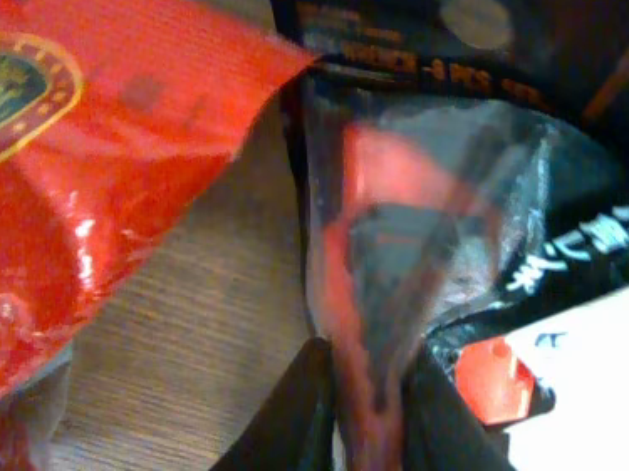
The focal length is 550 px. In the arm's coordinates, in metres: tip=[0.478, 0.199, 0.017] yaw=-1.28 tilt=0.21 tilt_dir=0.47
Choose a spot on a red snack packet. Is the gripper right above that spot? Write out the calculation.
Red snack packet: at (49, 91)
Spot straight below the gripper: (361, 366)
Error right in the image ≈ -0.043 m
Error up in the image ≈ 0.048 m
Image right, in the arm's axes = (cos(yaw), sin(yaw)) = (cos(-1.28), sin(-1.28)) = (0.287, -0.958)
Image up, in the arm's axes = (-sin(yaw), cos(yaw)) = (0.958, 0.287)
Move = error right * image right + error up * image up = -0.043 * (0.287, -0.958) + 0.048 * (0.958, 0.287) = (0.034, 0.055) m
Target = tip + move = (0.478, 0.199) + (0.034, 0.055) = (0.512, 0.254) m
Distance to move = sqrt(0.034^2 + 0.055^2) = 0.065 m
Lined up (within 0.02 m)? 0.065 >= 0.02, so no
